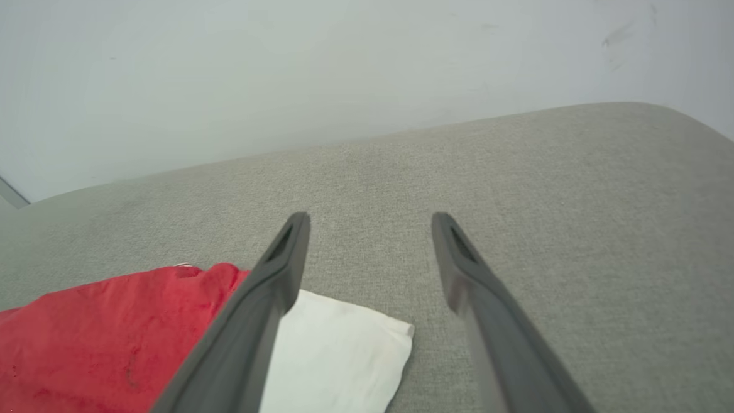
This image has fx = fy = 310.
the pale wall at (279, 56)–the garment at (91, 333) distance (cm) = 47.1
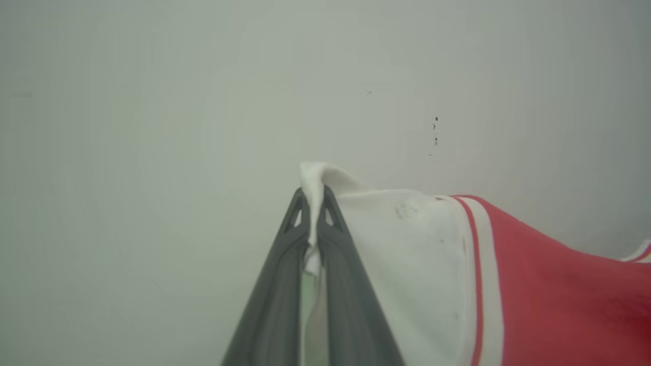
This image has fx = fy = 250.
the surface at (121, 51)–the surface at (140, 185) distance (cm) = 19.8
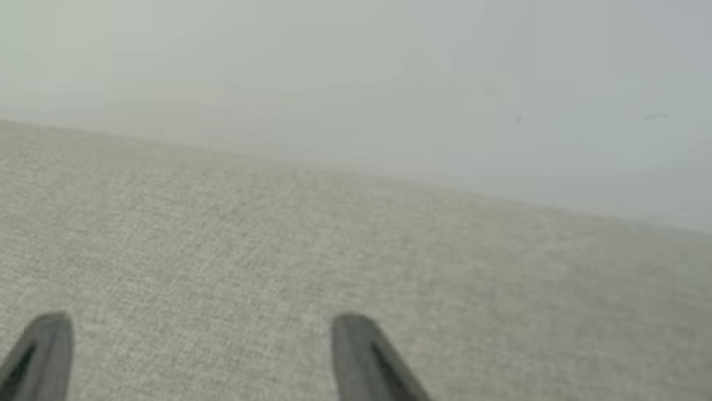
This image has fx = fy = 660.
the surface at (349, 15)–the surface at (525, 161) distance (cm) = 14.4
